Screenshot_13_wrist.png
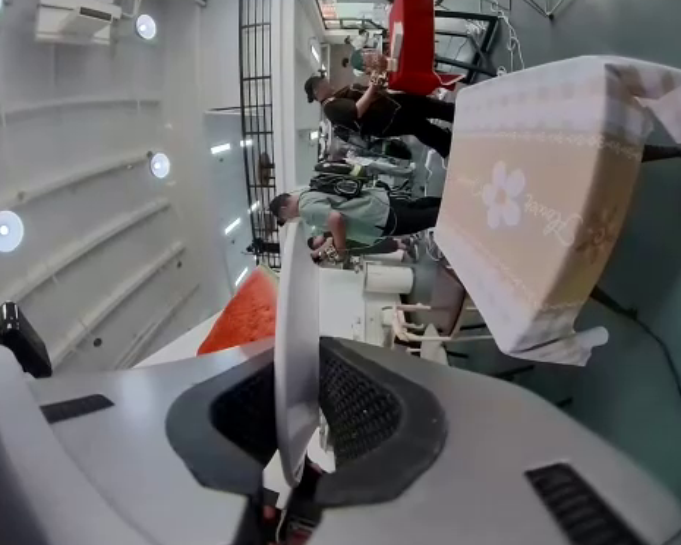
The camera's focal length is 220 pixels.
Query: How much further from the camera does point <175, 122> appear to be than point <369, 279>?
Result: It's 57 cm deeper.
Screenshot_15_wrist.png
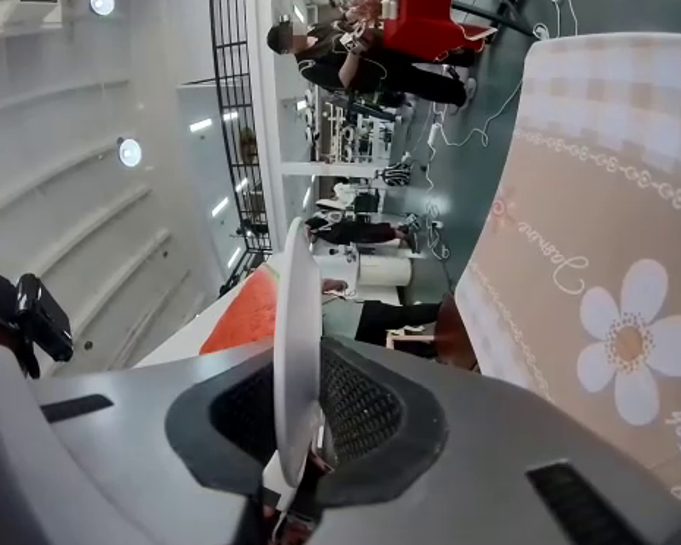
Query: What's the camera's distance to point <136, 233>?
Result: Its depth is about 398 cm.
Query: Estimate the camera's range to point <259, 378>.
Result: That's 8 cm.
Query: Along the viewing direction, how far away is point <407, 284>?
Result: Its depth is about 302 cm.
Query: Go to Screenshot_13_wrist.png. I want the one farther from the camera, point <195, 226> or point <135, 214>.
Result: Farther: point <195, 226>
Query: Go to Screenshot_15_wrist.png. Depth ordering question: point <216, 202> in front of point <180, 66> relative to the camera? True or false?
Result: False.
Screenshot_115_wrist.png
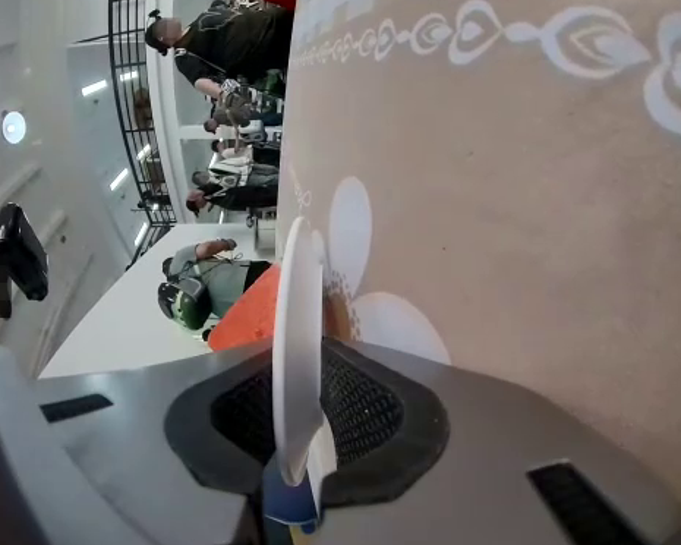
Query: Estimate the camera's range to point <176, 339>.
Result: I'd estimate 196 cm.
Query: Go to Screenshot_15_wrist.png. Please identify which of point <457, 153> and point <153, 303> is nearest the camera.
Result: Point <457, 153> is in front.
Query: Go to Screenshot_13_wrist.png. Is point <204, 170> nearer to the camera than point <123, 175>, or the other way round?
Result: Point <123, 175> is closer to the camera.
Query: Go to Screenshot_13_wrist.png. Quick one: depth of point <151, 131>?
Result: Somewhere near 340 cm.
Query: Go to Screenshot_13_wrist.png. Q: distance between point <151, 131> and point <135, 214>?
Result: The distance is about 208 cm.
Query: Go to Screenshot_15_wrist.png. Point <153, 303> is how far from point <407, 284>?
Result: The distance is about 614 cm.
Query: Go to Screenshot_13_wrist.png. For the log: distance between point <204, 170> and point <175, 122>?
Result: About 151 cm, straight-line.
